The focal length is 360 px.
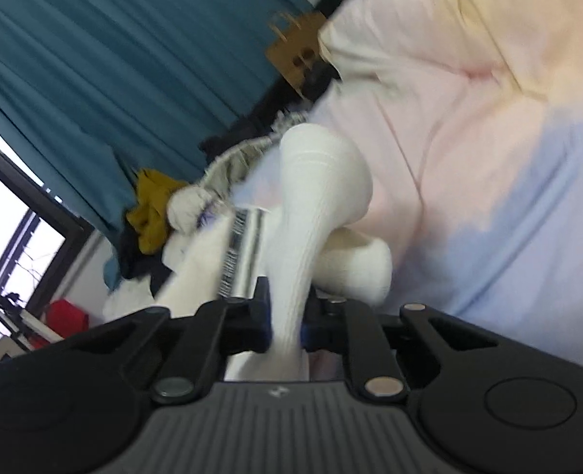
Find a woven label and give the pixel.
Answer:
(240, 250)

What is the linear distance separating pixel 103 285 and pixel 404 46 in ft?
4.992

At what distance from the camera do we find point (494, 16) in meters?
0.226

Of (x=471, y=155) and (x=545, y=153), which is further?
(x=471, y=155)

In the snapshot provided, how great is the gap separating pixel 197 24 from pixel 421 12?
1434 millimetres

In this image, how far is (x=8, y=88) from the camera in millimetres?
1099

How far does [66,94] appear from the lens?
123.9 centimetres

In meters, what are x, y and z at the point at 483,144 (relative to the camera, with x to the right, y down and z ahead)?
(0.139, -0.063, 0.227)

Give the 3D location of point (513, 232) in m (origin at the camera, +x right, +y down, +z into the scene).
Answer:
(0.123, 0.001, 0.173)

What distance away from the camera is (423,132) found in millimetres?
282

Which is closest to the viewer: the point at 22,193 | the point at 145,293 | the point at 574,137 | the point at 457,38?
the point at 574,137

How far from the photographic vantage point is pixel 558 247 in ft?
0.468

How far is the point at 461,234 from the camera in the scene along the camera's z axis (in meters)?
0.201

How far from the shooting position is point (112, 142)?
1.346 meters

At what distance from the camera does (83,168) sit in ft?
4.176

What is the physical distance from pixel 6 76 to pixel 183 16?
875 mm

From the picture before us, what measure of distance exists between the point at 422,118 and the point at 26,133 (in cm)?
149.6

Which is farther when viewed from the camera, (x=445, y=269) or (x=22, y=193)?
(x=22, y=193)
